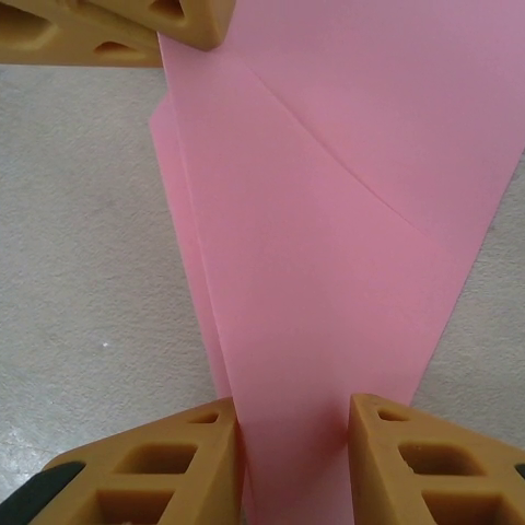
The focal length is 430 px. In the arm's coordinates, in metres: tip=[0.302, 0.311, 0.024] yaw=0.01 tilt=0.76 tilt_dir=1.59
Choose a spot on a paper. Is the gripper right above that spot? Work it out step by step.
Paper: pixel (353, 197)
Where the gripper would land: (299, 415)
Error right in the image: about 0.014 m
Error up in the image: about 0.053 m
Image right, in the arm's axes = (cos(yaw), sin(yaw)) = (cos(0.01), sin(0.01)) = (1.000, 0.010)
Image up, in the arm's axes = (-sin(yaw), cos(yaw)) = (-0.010, 1.000)
Move = error right * image right + error up * image up = 0.014 * (1.000, 0.010) + 0.053 * (-0.010, 1.000) = (0.013, 0.053) m
New position = tip + move = (0.302, 0.311) + (0.013, 0.053) = (0.315, 0.364) m
Distance to move = sqrt(0.013^2 + 0.053^2) = 0.055 m
Lined up (within 0.02 m)? 0.055 >= 0.02, so no
